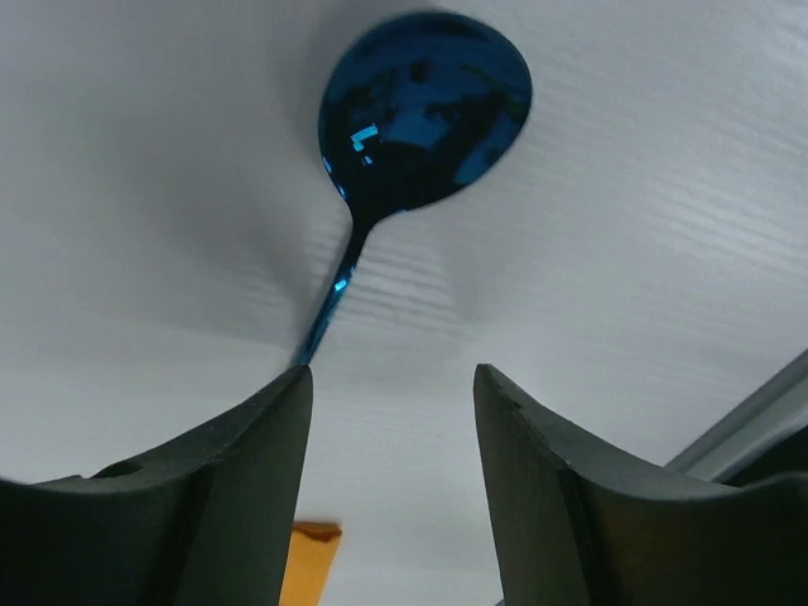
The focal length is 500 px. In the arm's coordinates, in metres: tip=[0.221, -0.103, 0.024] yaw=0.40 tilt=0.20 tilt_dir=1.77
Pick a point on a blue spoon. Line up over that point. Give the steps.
Blue spoon: pixel (422, 114)
Spot straight below the gripper: (390, 344)
Offset right in the picture ≈ 0.006 m
Offset up in the picture ≈ 0.074 m
Picture right, in the arm's axes = (cos(yaw), sin(yaw)) = (cos(0.40), sin(0.40)) = (0.921, 0.389)
Picture up, in the arm's axes = (-sin(yaw), cos(yaw)) = (-0.389, 0.921)
Move = offset right · picture right + offset up · picture up = 0.006 · (0.921, 0.389) + 0.074 · (-0.389, 0.921) = (-0.023, 0.070) m
New position = tip + move = (0.221, -0.103) + (-0.023, 0.070) = (0.198, -0.033) m
Distance to move = √((-0.023)² + 0.070²) = 0.074 m
Lined up already (within 0.02 m)? 0.074 ≥ 0.02, so no
